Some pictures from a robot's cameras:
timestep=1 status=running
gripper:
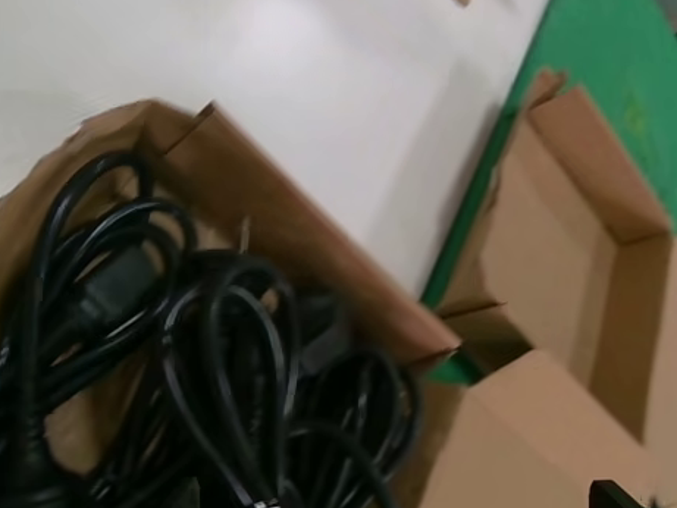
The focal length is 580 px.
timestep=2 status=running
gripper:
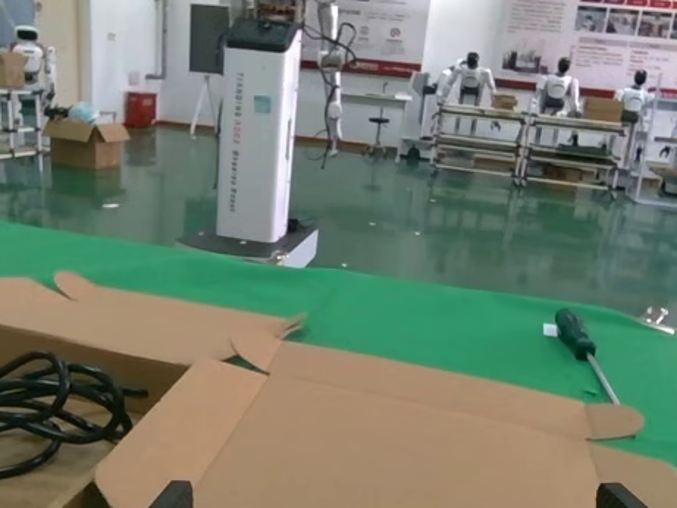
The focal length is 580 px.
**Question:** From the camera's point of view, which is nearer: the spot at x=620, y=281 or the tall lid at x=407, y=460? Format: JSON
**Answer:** {"result": "tall lid at x=407, y=460"}

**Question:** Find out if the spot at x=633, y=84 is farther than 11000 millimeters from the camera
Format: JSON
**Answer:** {"result": false}

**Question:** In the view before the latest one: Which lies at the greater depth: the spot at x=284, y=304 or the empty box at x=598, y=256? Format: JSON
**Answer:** {"result": "empty box at x=598, y=256"}

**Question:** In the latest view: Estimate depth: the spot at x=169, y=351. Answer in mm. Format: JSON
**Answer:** {"result_mm": 493}

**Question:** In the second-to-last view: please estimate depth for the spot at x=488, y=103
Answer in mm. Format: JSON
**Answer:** {"result_mm": 489}

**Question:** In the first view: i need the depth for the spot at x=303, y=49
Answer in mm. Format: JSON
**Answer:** {"result_mm": 370}

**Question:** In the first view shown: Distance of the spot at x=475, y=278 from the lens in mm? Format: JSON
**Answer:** {"result_mm": 340}

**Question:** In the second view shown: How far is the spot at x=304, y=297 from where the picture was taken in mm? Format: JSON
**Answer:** {"result_mm": 739}

